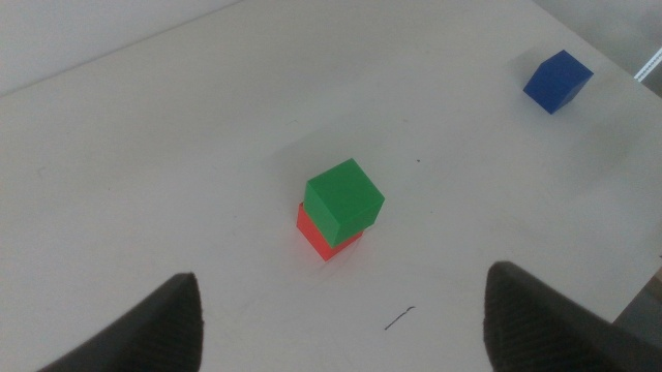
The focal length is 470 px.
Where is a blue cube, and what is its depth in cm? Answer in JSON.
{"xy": [562, 75], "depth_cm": 60.7}
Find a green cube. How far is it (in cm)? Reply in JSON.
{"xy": [343, 199], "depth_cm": 41.4}
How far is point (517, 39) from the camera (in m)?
0.714
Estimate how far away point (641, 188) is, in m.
0.578
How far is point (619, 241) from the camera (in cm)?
53.8
